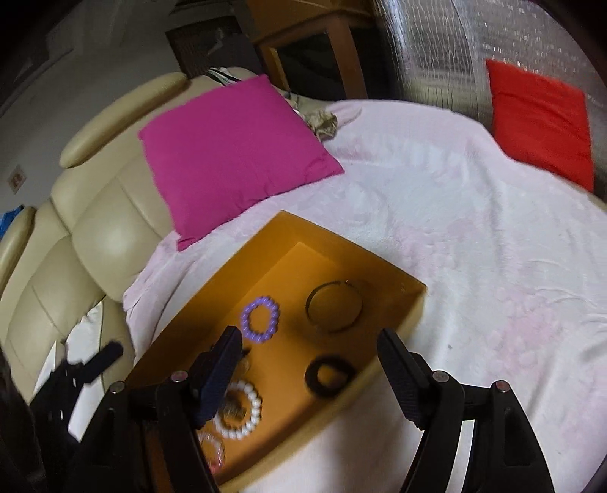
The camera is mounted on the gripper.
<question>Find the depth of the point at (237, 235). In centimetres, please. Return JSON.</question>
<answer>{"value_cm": 42.1}</answer>
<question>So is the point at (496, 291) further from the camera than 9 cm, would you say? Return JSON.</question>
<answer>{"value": true}</answer>
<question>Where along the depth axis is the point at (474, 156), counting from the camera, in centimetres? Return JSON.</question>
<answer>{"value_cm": 34.4}</answer>
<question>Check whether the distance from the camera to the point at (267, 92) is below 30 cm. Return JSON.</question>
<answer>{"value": false}</answer>
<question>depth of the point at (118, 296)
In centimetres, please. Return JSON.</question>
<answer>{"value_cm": 47.2}</answer>
